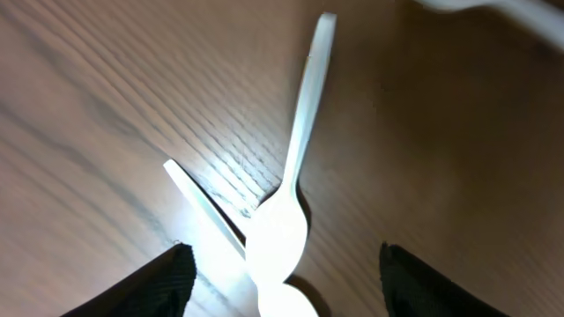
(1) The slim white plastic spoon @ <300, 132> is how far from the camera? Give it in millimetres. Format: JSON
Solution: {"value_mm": 175}
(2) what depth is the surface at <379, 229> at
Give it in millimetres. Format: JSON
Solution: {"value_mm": 188}
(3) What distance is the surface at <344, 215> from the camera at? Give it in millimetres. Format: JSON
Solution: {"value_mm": 188}
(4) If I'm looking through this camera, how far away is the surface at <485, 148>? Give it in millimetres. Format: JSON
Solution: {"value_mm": 171}
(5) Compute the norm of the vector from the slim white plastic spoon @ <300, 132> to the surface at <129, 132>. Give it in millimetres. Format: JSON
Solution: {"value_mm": 110}
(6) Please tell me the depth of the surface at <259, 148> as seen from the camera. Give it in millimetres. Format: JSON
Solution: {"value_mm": 180}
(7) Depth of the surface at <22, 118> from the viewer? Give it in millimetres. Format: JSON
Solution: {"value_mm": 186}
